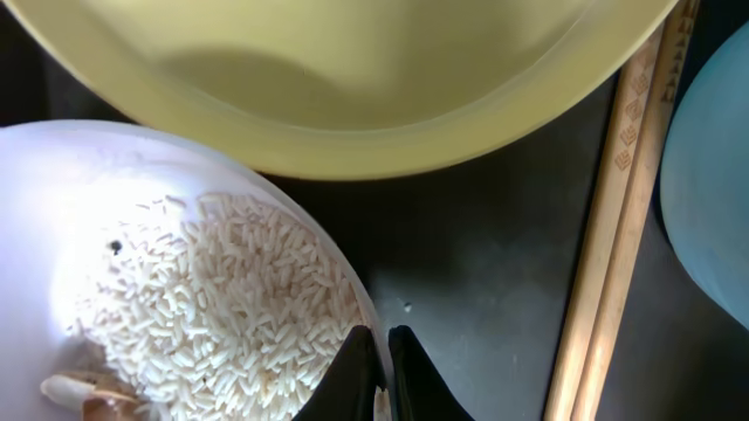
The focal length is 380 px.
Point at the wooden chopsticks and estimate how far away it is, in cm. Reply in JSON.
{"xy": [609, 234], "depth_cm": 11.6}
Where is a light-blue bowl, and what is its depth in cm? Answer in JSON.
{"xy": [714, 200], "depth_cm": 8.9}
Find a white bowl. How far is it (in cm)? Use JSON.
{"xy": [71, 211], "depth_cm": 10.1}
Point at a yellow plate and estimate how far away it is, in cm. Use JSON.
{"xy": [351, 70], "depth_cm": 10.5}
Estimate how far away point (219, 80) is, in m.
0.104
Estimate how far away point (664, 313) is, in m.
0.121
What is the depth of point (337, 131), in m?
0.107
